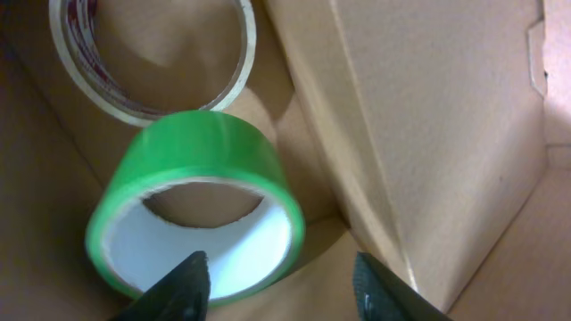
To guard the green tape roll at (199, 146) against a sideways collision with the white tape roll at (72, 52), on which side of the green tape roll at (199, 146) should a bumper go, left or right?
left
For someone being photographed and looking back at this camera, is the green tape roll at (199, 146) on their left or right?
right
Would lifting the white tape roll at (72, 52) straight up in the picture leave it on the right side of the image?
no
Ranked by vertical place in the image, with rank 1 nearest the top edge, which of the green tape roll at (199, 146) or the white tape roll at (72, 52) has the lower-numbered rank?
the white tape roll
